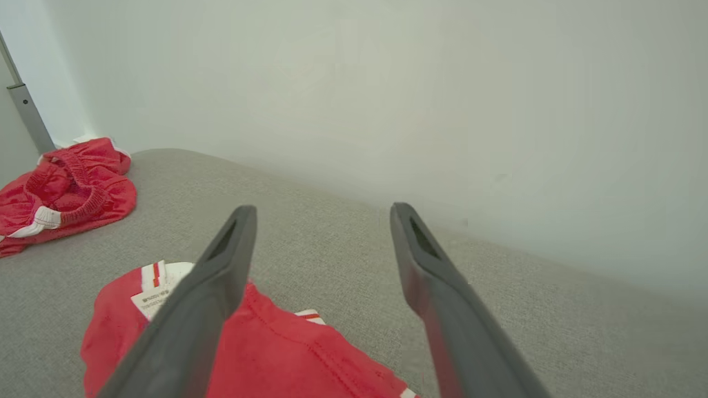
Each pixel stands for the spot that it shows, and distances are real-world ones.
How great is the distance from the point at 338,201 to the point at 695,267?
46.0cm

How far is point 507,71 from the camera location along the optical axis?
431 millimetres

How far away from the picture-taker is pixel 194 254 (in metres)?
0.33

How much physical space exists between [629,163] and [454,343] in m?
0.47

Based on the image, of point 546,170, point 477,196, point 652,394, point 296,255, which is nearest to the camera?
point 652,394

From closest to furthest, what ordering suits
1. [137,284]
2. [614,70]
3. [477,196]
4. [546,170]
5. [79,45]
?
[137,284], [614,70], [546,170], [477,196], [79,45]

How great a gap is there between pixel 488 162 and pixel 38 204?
56.0 centimetres

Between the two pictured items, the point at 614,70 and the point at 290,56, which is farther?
the point at 290,56

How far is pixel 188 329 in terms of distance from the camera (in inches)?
2.57

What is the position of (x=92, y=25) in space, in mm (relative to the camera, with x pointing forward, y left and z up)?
(773, 633, 423)

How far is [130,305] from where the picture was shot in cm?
23.7

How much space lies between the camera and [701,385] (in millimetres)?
214

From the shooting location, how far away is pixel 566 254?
0.50 meters

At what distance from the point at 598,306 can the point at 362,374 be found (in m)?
0.21

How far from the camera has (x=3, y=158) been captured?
0.84 meters

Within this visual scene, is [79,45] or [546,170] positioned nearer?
[546,170]

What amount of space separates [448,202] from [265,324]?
39.6 centimetres

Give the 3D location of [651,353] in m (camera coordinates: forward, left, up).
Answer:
(0.236, -0.210, -0.109)

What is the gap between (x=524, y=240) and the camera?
1.701 ft

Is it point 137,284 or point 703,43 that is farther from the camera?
point 703,43

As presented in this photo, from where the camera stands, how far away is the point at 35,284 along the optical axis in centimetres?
30.0

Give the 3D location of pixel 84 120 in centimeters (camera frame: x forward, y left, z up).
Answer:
(100.0, 84.3, 24.8)

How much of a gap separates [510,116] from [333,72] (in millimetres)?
270
